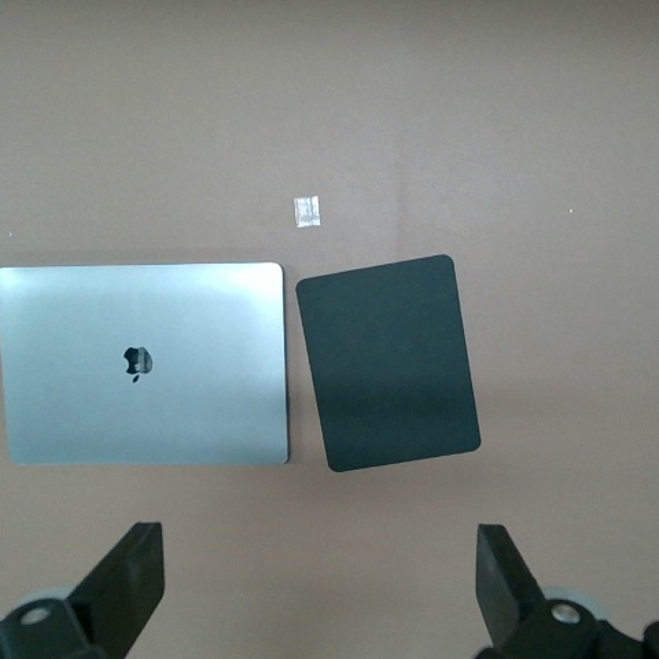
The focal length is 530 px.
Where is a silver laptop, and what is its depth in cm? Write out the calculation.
Position in the image: (147, 364)
Opposite edges: (2, 367), (284, 363)
Apparent span = sqrt((284 - 2)^2 + (367 - 363)^2) = 282 px
Real span: about 30.3 cm
Distance from the camera = focal length * real span / apparent span = 530 * 30.3 / 282 = 56.9 cm
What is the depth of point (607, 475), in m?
0.556
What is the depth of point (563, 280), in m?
0.536
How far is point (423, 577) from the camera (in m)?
0.577
